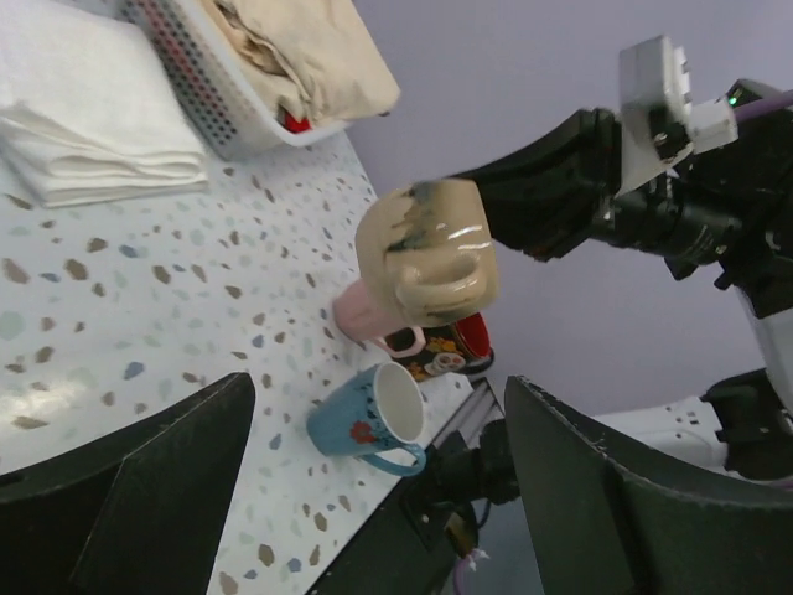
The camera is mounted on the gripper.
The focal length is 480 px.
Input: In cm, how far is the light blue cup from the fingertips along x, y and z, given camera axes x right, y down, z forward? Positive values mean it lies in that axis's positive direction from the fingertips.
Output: (-2.0, 7.9, 29.4)
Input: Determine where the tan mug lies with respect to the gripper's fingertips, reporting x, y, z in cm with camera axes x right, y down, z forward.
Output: (2.1, -5.7, 15.0)
